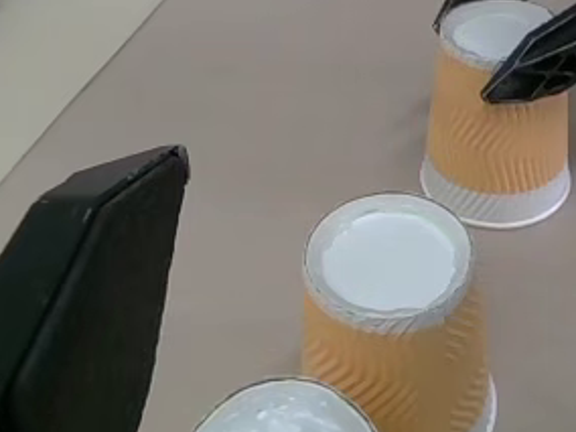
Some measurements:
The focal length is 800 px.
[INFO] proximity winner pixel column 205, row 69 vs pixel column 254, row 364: Pixel column 254, row 364.
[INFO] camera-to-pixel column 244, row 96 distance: 447 mm.
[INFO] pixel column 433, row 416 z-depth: 252 mm.
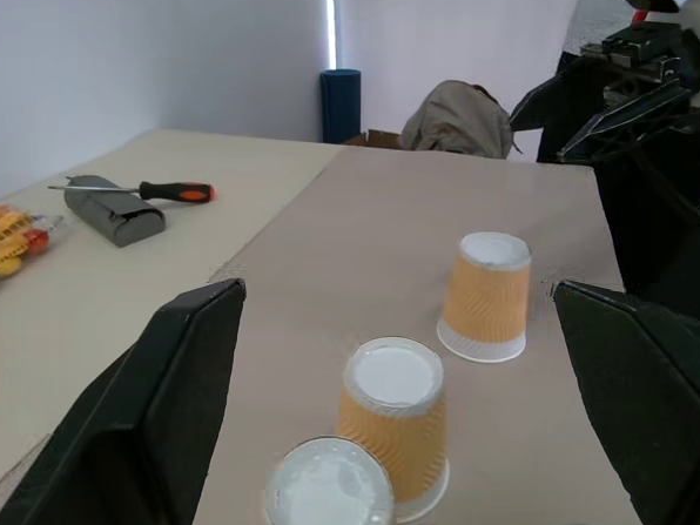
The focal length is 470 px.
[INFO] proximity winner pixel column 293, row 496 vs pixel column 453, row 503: Pixel column 293, row 496.
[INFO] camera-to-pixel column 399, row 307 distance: 413 mm.
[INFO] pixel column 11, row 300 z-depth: 440 mm.
